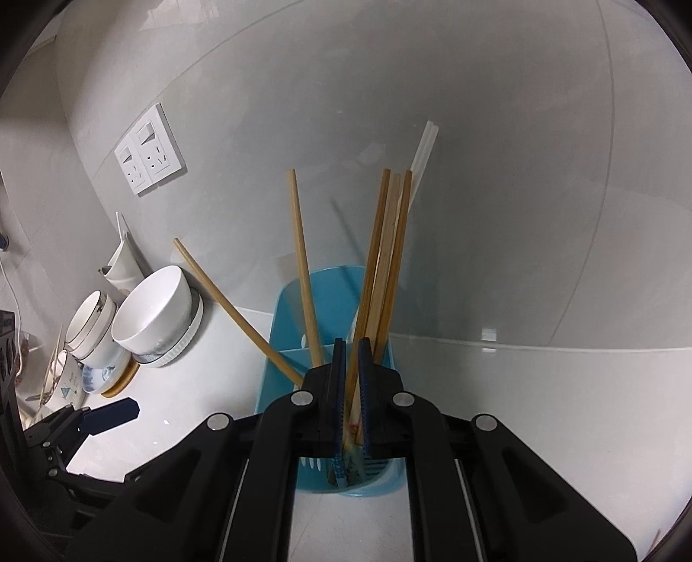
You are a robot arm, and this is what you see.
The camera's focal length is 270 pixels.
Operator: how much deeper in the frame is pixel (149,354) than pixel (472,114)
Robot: Depth difference is 20.4 cm.
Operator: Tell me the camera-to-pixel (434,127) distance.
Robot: Roughly 13.8 cm from the viewpoint.
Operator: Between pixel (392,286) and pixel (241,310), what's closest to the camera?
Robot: Pixel (392,286).
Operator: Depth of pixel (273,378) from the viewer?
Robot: Somewhere near 16.4 cm.
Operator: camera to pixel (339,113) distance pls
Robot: Estimated at 15.5 cm.
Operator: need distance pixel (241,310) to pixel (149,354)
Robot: Best guess: 18.4 cm.
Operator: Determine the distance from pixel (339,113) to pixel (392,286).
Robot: 12.2 cm
